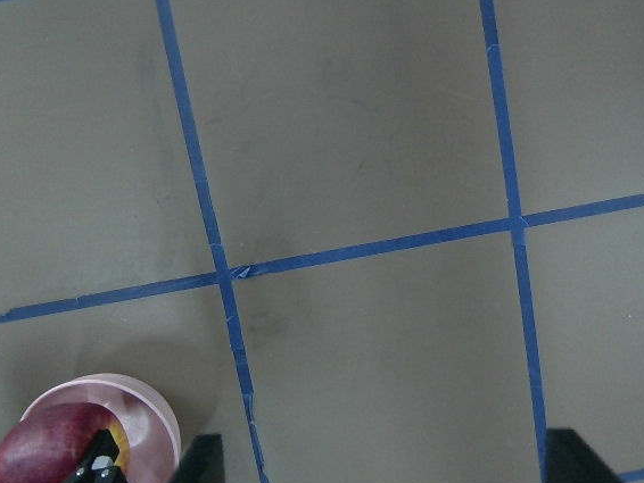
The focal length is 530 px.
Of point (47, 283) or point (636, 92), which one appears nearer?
point (636, 92)

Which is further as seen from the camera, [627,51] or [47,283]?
[47,283]

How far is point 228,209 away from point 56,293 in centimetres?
15.4

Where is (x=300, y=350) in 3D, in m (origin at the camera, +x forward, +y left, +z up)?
(0.429, 0.017, -0.089)

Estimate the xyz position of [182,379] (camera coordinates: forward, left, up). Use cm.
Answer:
(43.5, 11.4, -11.3)

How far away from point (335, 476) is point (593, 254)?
0.924 ft

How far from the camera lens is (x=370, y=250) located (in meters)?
0.416

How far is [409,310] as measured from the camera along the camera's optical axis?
423 millimetres

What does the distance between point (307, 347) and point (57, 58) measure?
289mm

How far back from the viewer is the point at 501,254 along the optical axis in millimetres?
415

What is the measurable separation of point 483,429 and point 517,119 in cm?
25.4

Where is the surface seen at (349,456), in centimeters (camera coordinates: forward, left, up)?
(44.1, -2.4, -18.1)

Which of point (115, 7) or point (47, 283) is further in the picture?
point (47, 283)

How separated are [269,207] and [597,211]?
25.9cm

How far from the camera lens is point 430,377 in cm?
43.0

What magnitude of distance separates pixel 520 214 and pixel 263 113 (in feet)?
0.702

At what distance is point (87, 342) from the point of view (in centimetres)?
43.1

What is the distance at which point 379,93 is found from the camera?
40.0cm

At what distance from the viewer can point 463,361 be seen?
0.428 meters

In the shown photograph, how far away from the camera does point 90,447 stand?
0.343 meters

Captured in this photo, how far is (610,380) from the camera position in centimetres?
42.8
